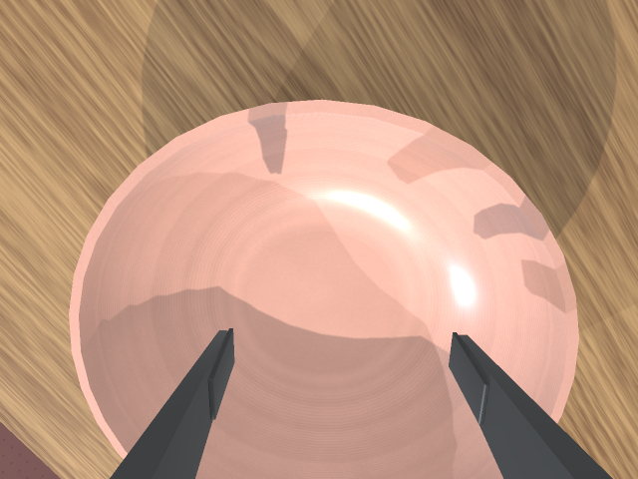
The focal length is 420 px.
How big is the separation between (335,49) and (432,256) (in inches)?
3.20

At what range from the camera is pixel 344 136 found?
0.126 metres

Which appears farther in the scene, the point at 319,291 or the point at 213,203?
the point at 319,291

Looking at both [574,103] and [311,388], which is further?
[311,388]

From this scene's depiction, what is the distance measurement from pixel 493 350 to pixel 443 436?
0.129 feet

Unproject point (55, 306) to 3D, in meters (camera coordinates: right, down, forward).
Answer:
(-0.113, 0.029, 0.180)

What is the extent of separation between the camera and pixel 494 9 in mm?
138

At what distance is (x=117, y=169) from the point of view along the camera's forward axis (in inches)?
6.34

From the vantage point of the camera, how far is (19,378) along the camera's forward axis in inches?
7.54

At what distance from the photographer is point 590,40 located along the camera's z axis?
0.139m

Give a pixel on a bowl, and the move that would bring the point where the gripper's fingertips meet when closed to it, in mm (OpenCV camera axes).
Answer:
[321,293], offset (-6, -11, 41)

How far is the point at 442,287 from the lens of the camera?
15.9 centimetres

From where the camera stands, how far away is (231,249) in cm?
16.2

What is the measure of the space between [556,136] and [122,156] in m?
0.160

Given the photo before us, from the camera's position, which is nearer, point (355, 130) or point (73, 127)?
point (355, 130)

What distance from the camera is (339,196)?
152mm

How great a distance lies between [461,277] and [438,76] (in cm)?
7.2

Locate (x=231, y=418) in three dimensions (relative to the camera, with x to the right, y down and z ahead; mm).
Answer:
(-35, 73, 170)
